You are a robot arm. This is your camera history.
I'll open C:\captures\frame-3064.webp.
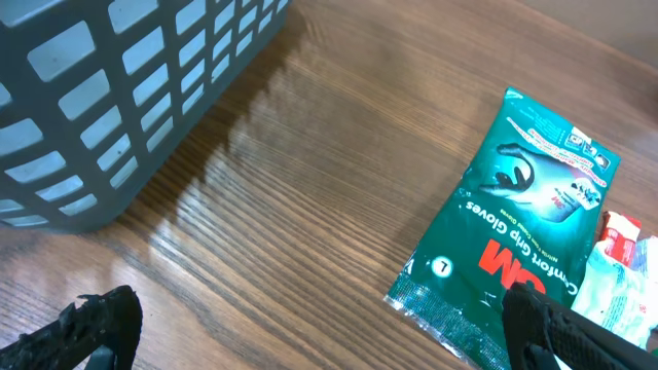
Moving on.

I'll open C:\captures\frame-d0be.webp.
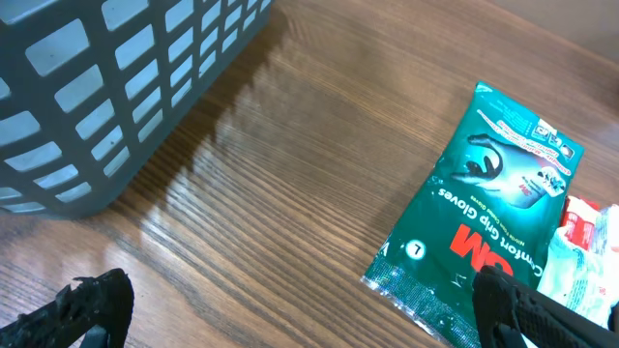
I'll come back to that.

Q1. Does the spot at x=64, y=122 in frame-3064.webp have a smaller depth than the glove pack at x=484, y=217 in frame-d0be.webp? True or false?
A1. true

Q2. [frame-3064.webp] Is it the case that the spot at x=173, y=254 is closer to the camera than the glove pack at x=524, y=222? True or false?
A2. true

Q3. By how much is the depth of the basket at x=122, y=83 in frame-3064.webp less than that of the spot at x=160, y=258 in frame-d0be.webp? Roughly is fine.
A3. 7 cm

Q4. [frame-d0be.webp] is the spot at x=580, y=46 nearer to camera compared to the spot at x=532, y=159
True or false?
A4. false

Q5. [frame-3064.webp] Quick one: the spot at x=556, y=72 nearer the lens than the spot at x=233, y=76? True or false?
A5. false

